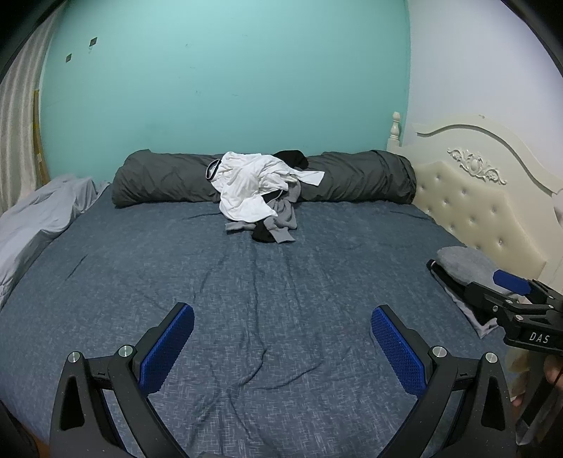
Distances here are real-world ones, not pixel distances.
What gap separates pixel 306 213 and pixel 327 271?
0.405m

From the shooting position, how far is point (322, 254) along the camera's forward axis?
29.98 inches

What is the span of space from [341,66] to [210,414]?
5.410ft

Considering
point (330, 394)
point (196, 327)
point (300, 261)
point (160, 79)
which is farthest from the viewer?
point (160, 79)

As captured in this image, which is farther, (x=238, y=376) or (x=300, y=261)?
(x=300, y=261)

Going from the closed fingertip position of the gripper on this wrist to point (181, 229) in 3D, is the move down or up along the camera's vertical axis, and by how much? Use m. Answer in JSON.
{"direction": "up", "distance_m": 0.078}

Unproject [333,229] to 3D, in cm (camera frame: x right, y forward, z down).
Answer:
(21.4, 91.5, -4.8)

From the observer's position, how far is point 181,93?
0.971m

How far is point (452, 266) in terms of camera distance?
1.824ft

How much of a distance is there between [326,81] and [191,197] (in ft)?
3.426

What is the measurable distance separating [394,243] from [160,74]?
5.178 feet

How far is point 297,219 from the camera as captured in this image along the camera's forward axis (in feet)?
3.157

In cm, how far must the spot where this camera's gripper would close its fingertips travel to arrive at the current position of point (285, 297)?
45.8

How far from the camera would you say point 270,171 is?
0.976 meters

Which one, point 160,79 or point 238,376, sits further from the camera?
point 160,79

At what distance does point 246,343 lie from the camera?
1.442 ft

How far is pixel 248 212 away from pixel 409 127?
120.2 cm

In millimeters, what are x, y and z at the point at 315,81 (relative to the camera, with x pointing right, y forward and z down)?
(195, 1058, -964)

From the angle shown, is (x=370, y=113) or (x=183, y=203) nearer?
(x=183, y=203)

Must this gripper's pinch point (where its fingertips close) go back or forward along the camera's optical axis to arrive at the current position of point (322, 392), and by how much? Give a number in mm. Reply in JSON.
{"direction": "forward", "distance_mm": 222}

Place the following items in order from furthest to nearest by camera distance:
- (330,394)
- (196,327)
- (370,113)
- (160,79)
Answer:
1. (370,113)
2. (160,79)
3. (196,327)
4. (330,394)

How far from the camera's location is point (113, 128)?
955 mm

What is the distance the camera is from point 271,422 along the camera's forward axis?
290 mm

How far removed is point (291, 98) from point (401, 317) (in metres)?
1.243

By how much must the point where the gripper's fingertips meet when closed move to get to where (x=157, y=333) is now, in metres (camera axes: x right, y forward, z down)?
(-0.054, -0.054, 0.005)

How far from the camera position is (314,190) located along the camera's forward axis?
108.6 centimetres

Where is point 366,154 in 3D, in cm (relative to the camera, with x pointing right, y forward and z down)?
(51.8, 121.1, -53.5)
